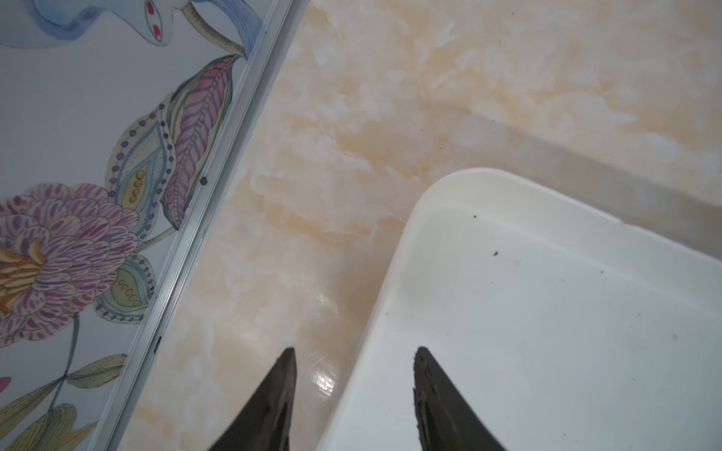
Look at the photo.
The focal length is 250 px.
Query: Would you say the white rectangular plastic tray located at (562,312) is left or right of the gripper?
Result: right
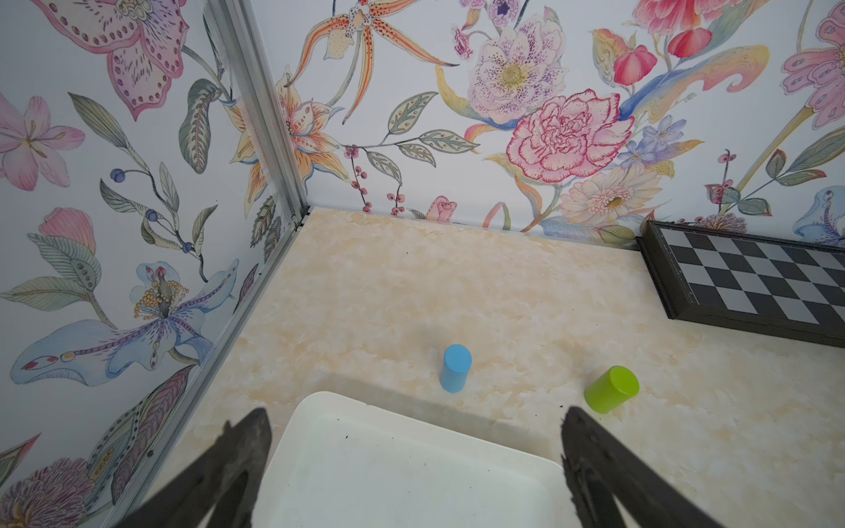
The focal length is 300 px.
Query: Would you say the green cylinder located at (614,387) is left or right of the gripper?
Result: right
